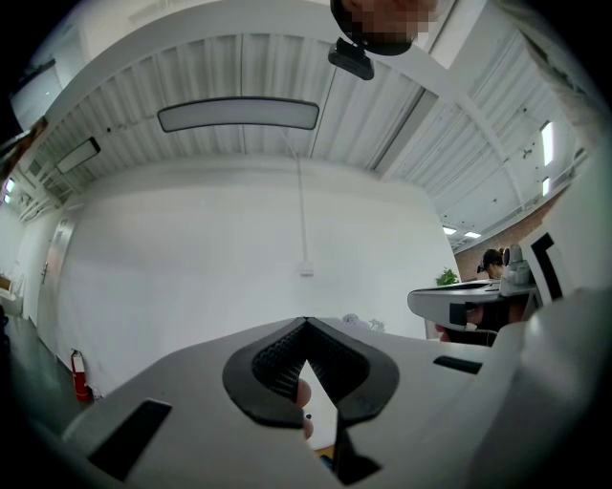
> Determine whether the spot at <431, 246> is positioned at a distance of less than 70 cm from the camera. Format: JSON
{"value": false}
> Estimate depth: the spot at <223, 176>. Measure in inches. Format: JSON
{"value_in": 46.1}
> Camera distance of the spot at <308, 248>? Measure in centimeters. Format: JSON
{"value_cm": 103.8}
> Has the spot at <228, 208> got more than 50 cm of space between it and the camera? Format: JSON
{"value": true}
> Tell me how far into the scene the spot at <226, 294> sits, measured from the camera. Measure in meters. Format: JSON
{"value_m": 0.797}
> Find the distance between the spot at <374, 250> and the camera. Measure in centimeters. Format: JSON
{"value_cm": 115.0}
